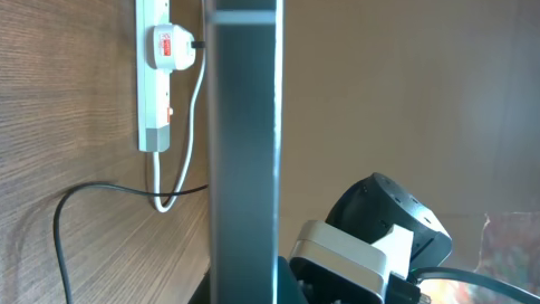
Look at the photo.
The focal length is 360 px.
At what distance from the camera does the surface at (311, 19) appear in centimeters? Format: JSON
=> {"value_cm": 78.1}
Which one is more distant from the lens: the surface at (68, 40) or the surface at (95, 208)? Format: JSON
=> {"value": "surface at (95, 208)"}
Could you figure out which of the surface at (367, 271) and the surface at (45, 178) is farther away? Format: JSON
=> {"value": "surface at (45, 178)"}
